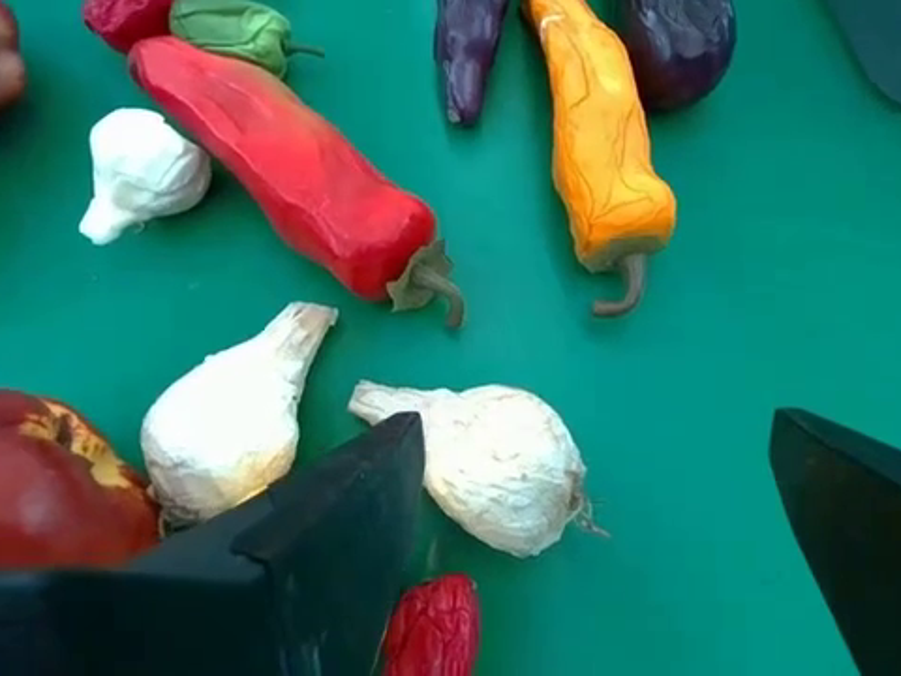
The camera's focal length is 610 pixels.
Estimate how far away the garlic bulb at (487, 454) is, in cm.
15.6
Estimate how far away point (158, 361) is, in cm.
19.0
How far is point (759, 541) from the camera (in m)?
0.191
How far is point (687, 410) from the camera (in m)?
0.203
